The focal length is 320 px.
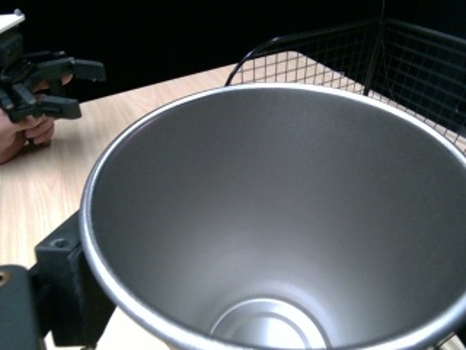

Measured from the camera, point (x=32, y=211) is 37.5 centimetres away.
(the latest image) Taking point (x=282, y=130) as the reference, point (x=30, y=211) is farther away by 27.7 centimetres.
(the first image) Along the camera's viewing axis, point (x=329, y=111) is 9.1 centimetres out.
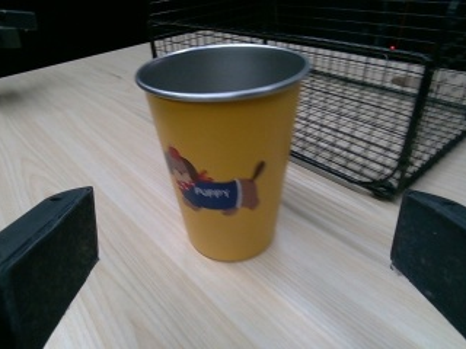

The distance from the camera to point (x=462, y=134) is 30.2 centimetres.
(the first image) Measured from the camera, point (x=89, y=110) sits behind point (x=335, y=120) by 45.9 centimetres.
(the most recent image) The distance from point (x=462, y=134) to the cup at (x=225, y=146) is 26.7 centimetres.
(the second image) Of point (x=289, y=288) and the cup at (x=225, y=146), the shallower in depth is the cup at (x=225, y=146).
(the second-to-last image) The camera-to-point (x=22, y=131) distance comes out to 43.3 centimetres.
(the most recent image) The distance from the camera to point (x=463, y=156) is 28.9 centimetres.
